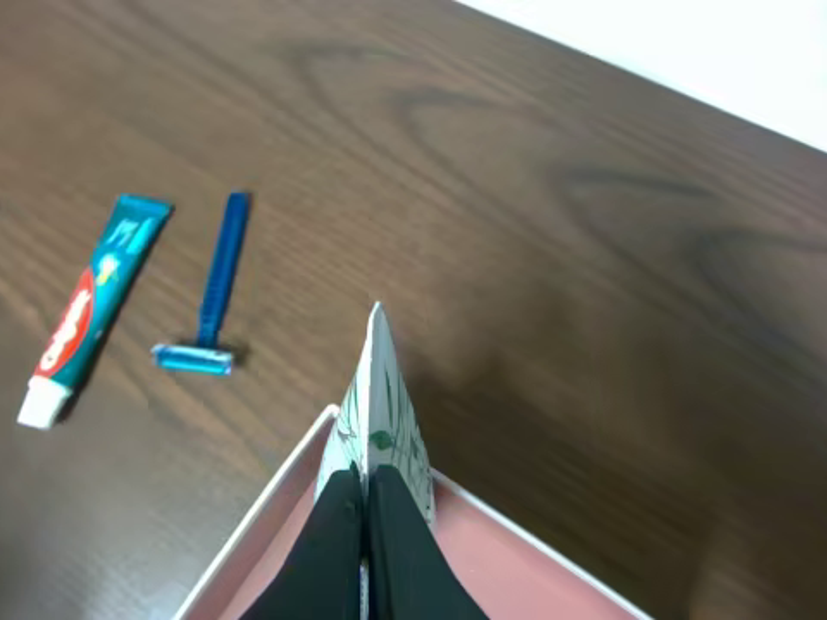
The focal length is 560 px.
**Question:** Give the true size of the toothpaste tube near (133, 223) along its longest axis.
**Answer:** 0.147 meters

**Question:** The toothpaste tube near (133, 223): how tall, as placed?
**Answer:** 0.021 meters

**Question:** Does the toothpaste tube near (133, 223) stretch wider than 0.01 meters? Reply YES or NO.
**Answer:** YES

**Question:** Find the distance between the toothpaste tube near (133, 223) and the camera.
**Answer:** 0.339 meters

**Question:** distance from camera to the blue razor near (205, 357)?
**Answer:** 0.304 meters

